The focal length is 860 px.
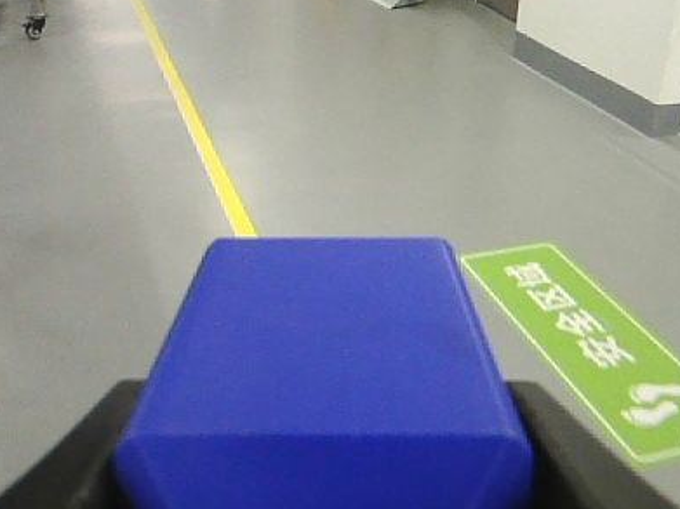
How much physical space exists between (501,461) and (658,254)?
221.7cm

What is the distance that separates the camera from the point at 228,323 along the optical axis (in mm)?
118

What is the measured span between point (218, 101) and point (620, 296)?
1632mm

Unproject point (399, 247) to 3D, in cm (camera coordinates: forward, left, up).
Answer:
(16.0, -1.1, 0.1)

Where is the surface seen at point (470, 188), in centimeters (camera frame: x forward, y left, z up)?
(248.0, -37.8, 19.1)

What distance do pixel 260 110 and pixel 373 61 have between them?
723 mm

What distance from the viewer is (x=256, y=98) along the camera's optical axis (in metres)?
3.089

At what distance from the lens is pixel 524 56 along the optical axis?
11.298ft

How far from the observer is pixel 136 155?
2.624 m

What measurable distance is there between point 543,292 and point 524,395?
76.56 inches

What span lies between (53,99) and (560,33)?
1875 mm

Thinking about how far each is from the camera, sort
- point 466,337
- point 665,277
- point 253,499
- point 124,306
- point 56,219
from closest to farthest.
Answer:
point 253,499 < point 466,337 < point 124,306 < point 665,277 < point 56,219

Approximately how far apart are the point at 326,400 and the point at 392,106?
3.004 m

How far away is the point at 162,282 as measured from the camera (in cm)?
199.9

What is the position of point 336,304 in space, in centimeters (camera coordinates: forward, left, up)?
(12.3, 0.0, -0.7)

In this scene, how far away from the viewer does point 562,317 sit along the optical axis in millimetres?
1917

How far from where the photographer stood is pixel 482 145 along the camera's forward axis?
276.0 cm

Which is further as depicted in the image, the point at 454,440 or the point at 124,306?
the point at 124,306

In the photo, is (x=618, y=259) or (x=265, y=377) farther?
(x=618, y=259)

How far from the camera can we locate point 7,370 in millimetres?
1704

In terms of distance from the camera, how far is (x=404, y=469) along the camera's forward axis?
93 mm

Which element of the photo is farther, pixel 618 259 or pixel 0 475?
pixel 618 259

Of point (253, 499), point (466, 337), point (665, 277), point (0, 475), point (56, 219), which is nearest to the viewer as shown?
point (253, 499)
